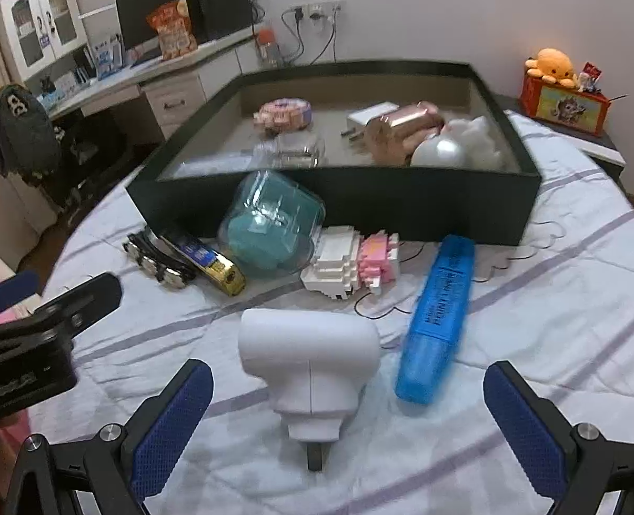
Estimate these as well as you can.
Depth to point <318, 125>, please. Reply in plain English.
Measured from the camera, point <318, 125> is 13 inches away.
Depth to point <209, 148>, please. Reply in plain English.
Measured from the camera, point <209, 148> is 12 inches away.
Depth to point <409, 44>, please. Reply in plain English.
Measured from the camera, point <409, 44> is 43 inches away.
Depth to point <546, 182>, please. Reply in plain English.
Measured from the camera, point <546, 182> is 8 inches away.
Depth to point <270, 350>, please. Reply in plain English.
Measured from the camera, point <270, 350> is 5 inches away.
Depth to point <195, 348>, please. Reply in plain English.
Measured from the camera, point <195, 348> is 7 inches away.
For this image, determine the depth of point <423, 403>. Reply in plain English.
From the look of it, point <423, 403> is 5 inches from the camera.
